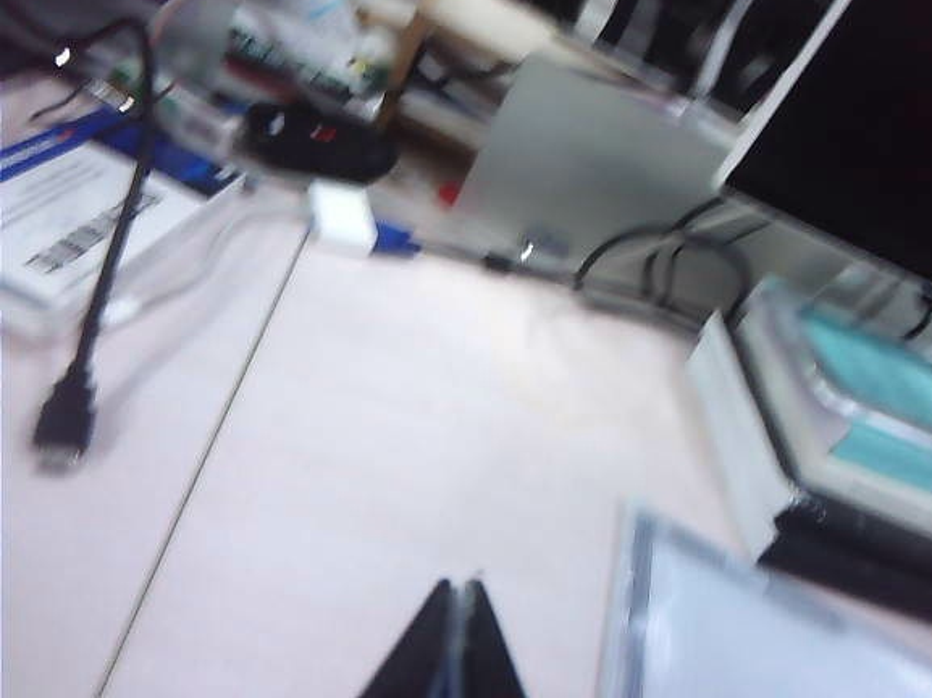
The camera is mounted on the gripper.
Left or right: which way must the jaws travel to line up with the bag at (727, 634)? Right
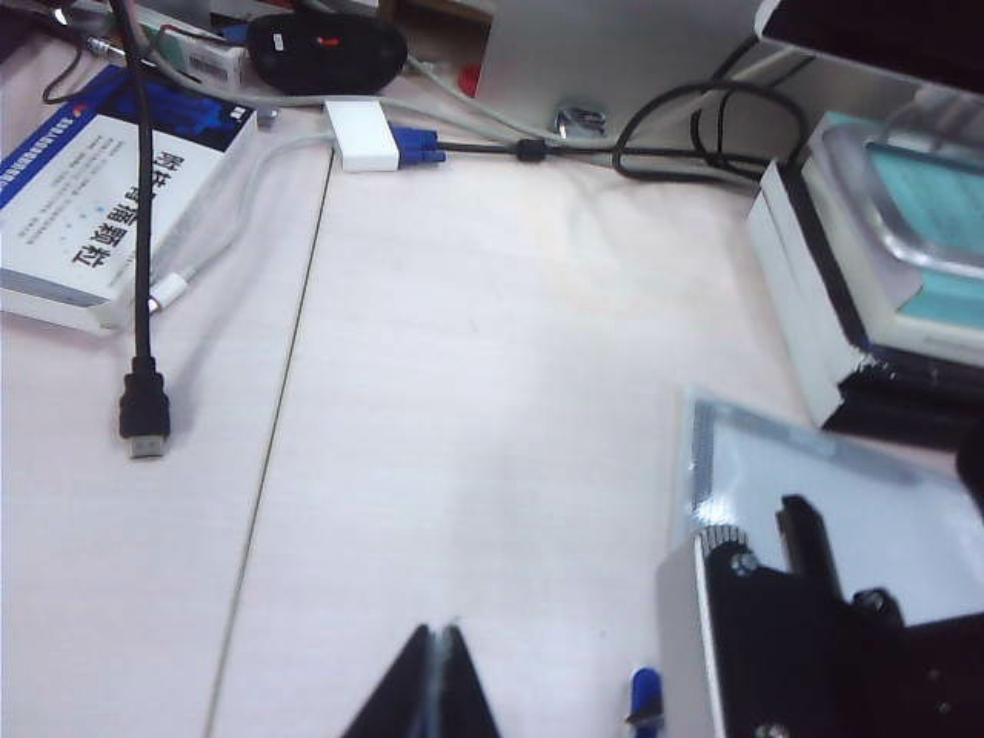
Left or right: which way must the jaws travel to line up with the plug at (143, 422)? Left
